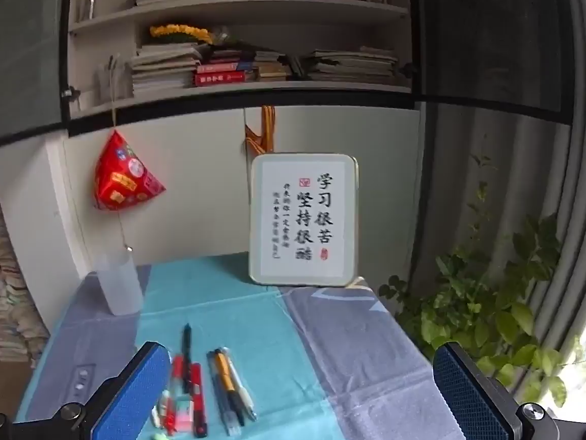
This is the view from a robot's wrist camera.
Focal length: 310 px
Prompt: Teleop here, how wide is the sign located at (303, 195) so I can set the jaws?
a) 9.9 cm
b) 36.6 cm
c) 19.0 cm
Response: c) 19.0 cm

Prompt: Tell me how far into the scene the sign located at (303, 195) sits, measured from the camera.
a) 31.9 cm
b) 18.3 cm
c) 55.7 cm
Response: c) 55.7 cm

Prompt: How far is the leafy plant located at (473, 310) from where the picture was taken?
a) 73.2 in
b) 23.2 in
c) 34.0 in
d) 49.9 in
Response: b) 23.2 in

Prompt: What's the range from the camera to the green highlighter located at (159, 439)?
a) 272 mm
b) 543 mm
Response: a) 272 mm

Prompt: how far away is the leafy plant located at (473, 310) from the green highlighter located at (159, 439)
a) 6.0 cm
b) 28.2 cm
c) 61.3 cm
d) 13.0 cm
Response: c) 61.3 cm

